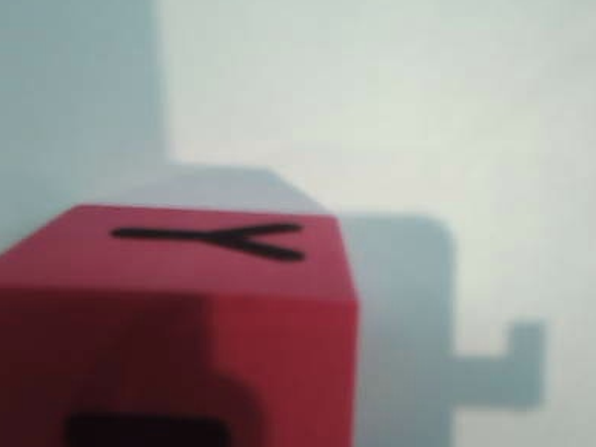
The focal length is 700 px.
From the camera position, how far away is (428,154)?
0.13m

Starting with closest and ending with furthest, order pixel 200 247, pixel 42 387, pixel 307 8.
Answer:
pixel 42 387, pixel 200 247, pixel 307 8

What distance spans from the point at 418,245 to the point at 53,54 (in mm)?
77

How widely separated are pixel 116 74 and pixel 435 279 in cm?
7.2

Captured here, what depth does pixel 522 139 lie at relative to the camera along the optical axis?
0.429ft

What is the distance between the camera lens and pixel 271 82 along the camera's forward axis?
12.9 cm

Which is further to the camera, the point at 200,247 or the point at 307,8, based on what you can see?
the point at 307,8

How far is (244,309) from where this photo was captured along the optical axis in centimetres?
8.2

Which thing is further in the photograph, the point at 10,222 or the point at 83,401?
the point at 10,222

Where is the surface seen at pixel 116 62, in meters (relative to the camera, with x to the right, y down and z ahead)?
(-0.033, -0.030, 0.128)

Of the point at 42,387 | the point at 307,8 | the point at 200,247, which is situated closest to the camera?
the point at 42,387

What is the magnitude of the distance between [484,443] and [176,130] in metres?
0.09

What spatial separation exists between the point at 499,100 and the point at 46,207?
0.288ft

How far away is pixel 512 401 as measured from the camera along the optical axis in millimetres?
143

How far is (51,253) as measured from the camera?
96 millimetres

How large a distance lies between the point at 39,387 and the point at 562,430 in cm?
10.7

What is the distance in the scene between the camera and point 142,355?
0.273ft

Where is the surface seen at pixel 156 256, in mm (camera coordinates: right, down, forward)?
(-20, 5, 97)

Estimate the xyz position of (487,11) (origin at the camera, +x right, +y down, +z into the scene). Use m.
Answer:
(0.034, -0.038, 0.126)

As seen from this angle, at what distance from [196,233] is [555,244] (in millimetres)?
69

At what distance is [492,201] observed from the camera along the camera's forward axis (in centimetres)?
13.4

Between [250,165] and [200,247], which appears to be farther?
[250,165]

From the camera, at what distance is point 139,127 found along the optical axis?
13.1cm
